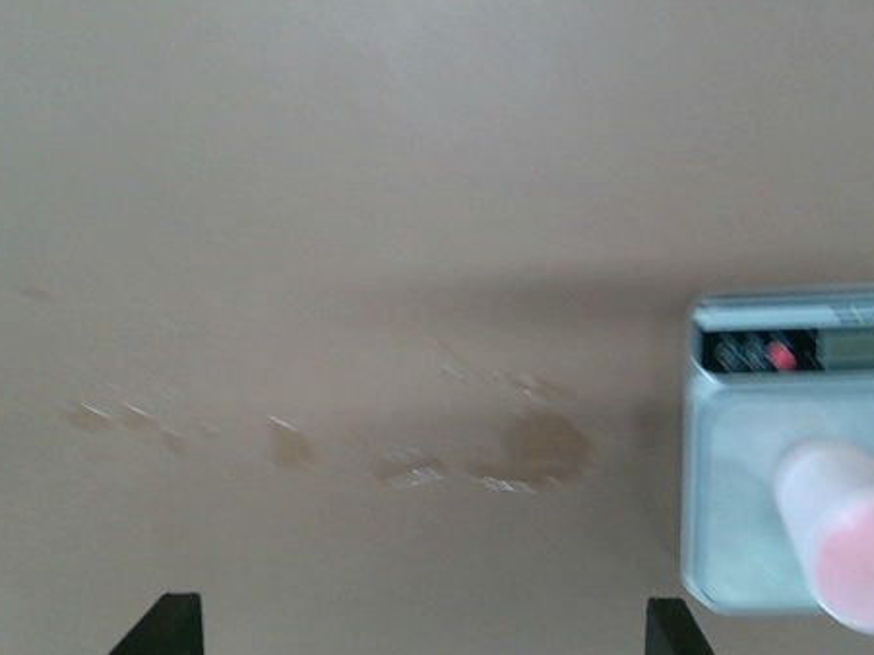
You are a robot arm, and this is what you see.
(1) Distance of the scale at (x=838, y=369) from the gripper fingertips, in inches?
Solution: 14.0 in.
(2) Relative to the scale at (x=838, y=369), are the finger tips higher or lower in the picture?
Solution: Lower.
